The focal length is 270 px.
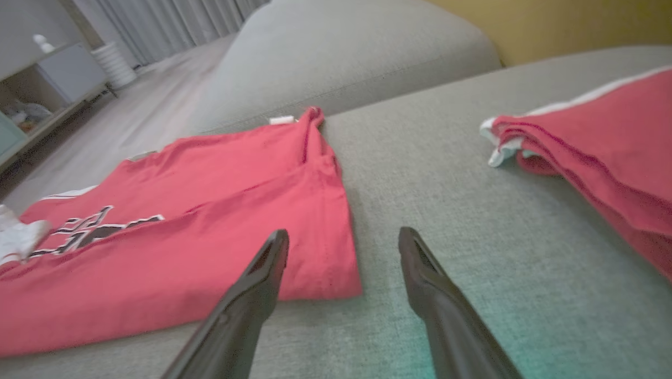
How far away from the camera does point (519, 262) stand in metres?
0.115

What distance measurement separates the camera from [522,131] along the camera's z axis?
0.438 feet

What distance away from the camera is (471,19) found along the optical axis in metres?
0.542

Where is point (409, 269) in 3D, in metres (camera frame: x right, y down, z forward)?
(0.024, 0.026, 0.086)

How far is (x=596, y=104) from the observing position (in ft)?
0.479

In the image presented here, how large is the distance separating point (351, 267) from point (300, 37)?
57.3cm

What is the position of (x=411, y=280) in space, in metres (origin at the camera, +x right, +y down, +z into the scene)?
(0.024, 0.028, 0.083)

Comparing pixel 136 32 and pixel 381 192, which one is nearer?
pixel 381 192

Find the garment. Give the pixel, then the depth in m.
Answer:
[206,254], 0.152 m

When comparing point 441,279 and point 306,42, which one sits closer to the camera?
point 441,279

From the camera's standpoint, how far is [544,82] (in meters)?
0.240

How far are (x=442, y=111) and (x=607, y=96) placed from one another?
10.6cm

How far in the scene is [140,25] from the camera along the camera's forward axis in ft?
10.097

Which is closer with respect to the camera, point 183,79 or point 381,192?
point 381,192

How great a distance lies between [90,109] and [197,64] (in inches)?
41.23

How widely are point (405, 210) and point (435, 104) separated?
14.1cm

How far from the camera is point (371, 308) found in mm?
116

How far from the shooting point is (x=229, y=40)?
113.99 inches

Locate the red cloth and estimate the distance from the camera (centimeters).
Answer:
(610, 154), 10.5 centimeters
